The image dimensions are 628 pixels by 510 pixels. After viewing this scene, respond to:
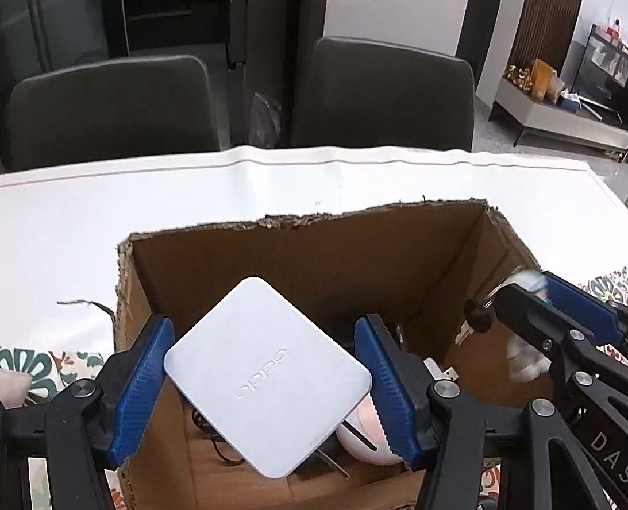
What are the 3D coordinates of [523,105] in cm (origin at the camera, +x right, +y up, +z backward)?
(150.6, 98.4, -199.3)

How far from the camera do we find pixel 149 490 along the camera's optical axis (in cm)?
10.8

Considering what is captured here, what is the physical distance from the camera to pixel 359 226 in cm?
19.9

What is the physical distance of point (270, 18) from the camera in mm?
1164

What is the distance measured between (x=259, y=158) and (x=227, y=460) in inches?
14.60

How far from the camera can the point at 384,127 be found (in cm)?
66.0

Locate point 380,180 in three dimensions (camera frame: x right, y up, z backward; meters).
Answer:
(0.091, 0.099, -0.465)

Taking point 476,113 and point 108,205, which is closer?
point 108,205

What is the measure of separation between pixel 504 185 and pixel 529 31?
241.7 cm

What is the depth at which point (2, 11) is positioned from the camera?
2.236 ft

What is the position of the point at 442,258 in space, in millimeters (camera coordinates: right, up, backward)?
(97, -3, -254)

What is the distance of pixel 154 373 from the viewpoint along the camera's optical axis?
0.307 feet

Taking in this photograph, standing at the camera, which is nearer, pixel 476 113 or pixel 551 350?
pixel 551 350

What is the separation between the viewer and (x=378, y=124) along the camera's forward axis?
65.5cm

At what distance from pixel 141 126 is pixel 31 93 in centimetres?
21.1

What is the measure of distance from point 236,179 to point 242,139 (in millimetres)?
1274

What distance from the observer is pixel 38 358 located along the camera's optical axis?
0.786 ft

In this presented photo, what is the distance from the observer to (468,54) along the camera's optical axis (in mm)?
2541

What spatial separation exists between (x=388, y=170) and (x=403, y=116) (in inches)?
9.50

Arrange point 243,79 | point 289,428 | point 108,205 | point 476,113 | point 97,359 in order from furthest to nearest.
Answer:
point 476,113, point 243,79, point 108,205, point 97,359, point 289,428

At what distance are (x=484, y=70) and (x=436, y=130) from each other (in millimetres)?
2369

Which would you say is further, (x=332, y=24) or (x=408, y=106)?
(x=332, y=24)

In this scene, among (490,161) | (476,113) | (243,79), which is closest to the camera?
(490,161)
